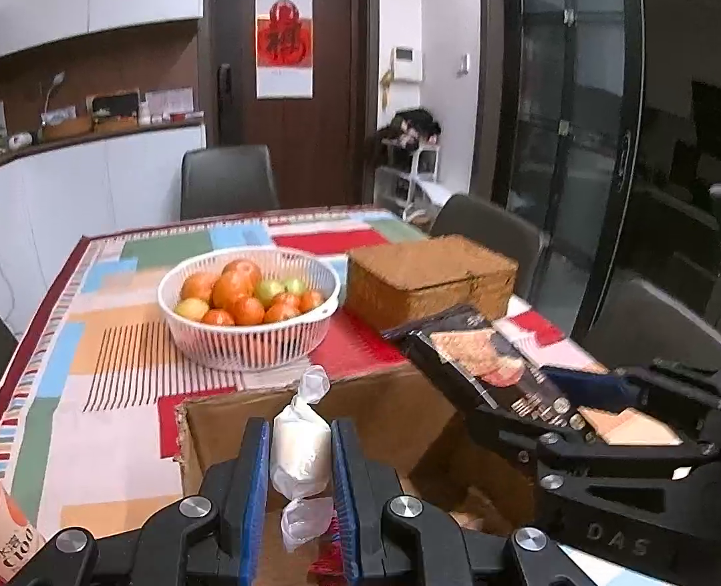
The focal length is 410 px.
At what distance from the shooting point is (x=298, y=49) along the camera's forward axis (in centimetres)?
207.1

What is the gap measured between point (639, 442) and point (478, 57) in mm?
1884

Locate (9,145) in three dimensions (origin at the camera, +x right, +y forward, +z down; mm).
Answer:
(-1601, 1311, -752)

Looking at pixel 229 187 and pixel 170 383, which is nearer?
pixel 170 383

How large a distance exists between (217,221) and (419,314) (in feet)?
2.34

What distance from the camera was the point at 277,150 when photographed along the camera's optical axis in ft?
7.56

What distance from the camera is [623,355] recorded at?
2.047 feet

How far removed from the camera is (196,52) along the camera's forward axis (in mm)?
1711

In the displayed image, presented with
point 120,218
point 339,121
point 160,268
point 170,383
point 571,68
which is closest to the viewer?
point 170,383

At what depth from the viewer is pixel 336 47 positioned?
2.15 meters

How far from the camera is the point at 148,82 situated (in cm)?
167.1

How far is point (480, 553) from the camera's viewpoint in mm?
69

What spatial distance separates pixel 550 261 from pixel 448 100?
101.3 cm

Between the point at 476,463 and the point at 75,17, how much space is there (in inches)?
80.42

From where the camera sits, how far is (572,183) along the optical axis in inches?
60.05

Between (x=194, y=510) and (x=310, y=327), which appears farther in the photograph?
(x=310, y=327)

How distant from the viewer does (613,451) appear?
108mm

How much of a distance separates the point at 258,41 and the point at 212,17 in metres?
0.31

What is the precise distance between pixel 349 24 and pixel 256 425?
2.60 m

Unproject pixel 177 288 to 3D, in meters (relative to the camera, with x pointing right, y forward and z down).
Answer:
(-0.274, 0.575, -0.009)

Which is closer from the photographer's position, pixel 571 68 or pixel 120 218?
pixel 571 68

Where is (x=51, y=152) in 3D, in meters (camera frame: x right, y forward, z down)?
(-1.346, 1.379, -0.674)

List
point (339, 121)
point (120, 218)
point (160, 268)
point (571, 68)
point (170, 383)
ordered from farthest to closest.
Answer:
1. point (339, 121)
2. point (120, 218)
3. point (571, 68)
4. point (160, 268)
5. point (170, 383)
